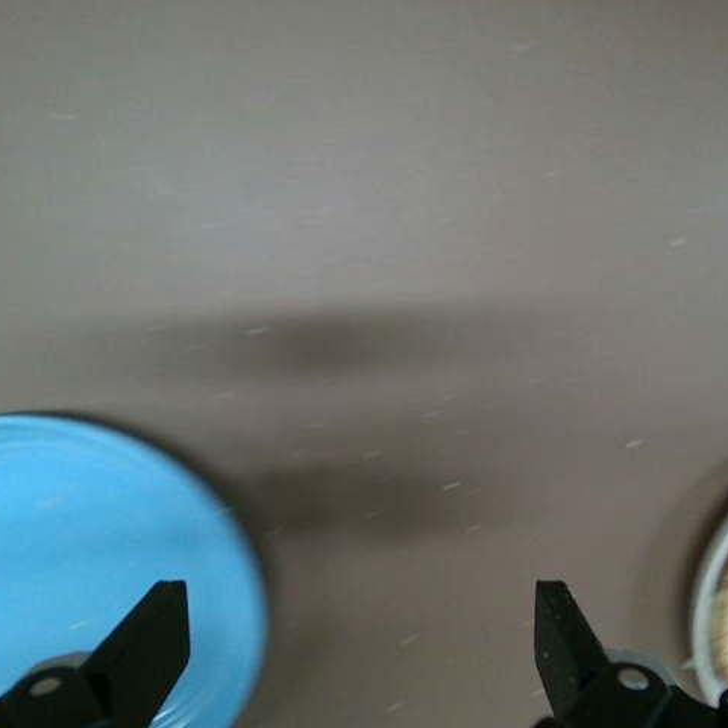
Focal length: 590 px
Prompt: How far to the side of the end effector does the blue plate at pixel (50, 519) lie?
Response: 15.2 cm left.

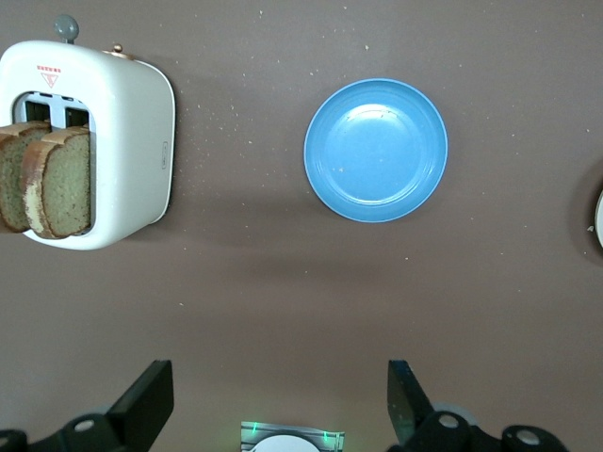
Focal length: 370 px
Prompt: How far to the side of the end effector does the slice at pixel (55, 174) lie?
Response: 22.4 cm left.

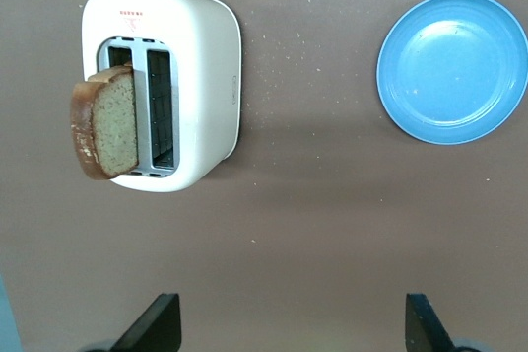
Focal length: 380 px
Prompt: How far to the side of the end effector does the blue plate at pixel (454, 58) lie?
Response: 19.3 cm right.

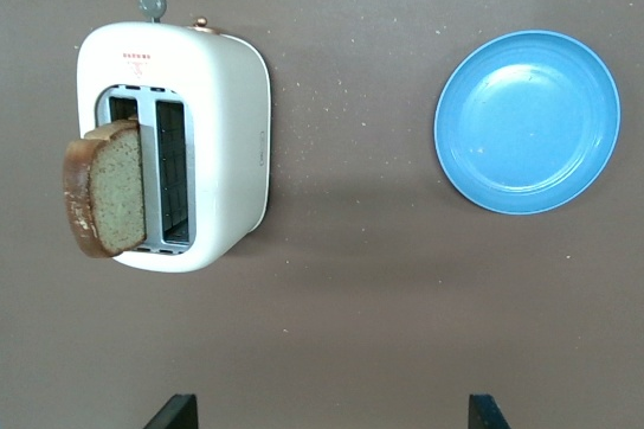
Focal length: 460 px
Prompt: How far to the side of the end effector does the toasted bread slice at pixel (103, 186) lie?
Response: 19.3 cm left.

